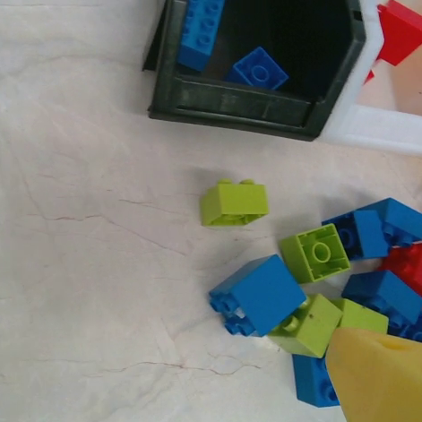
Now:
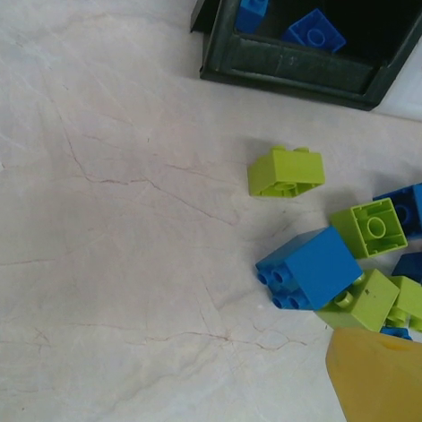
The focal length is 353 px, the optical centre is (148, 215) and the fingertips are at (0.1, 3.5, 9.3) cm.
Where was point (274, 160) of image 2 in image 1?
[220, 194]
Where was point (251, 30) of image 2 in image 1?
[200, 67]
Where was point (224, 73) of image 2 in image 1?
[170, 113]
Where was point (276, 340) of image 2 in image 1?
[230, 365]
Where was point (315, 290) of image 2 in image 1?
[261, 318]
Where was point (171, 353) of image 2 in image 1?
[127, 384]
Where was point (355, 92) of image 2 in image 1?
[295, 125]
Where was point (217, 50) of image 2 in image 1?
[161, 92]
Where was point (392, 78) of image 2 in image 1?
[328, 112]
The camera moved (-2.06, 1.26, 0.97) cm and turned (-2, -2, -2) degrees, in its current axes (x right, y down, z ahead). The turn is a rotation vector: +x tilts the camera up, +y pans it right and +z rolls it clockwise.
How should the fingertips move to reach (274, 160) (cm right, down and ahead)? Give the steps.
Match in image 1: (220, 194)
Lens distortion: small
Corrected for the turn = (220, 194) rotated by (2, 2, 2) degrees = (234, 184)
Parallax in x = 234 − 274 = -40 px
Pixels from centre = 234 − 148 = 86 px
Depth = (focal length × move right − pixels from centre × move ahead) / parallax = (353 × (-2.06) − 86 × 0.97) / (-40) = (-727.18 − 83.42) / (-40) = -810.6 / (-40) = 20.3 cm
Right of the camera = (x − centre x) × depth / focal length = (274 − 148) × 20.3 / 353 = 7.2 cm
Down from the camera = (y − centre y) × depth / focal length = (160 − 215) × 20.3 / 353 = -3.2 cm
Offset = (right, down, depth) − fingertips = (7.2, -3.2, 20.3) − (0.1, 3.5, 9.3) = (7.1, -6.7, 11.0) cm
Between the fingers? no
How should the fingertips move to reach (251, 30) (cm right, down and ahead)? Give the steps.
Match in image 1: (200, 67)
Lens distortion: small
Corrected for the turn = (200, 67) rotated by (2, 2, 2) degrees = (219, 54)
Parallax in x = 219 − 251 = -32 px
Pixels from centre = 219 − 148 = 71 px
Depth = (focal length × move right − pixels from centre × move ahead) / parallax = (353 × (-2.06) − 71 × 0.97) / (-32) = (-727.18 − 68.87) / (-32) = -796.05 / (-32) = 24.9 cm
Right of the camera ≈ 7.4 cm
Down from the camera ≈ -13.2 cm
Offset = (right, down, depth) − fingertips = (7.4, -13.2, 24.9) − (0.1, 3.5, 9.3) = (7.3, -16.7, 15.6) cm
Between the fingers? no
